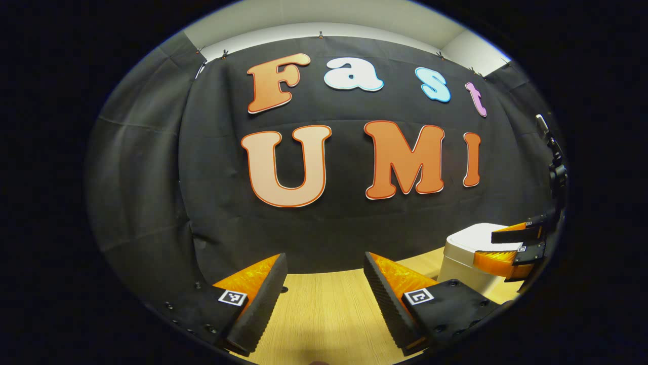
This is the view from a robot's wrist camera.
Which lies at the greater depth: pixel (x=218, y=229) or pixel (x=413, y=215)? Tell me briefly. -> The more distant is pixel (x=413, y=215).
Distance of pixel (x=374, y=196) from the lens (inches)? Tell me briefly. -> Depth: 21.8 in.
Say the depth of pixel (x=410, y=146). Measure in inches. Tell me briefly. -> 21.1 in or so.
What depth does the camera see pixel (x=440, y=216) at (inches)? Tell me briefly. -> Roughly 23.6 in from the viewpoint.
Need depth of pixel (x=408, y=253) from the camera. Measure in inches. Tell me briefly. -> It's about 24.2 in away.
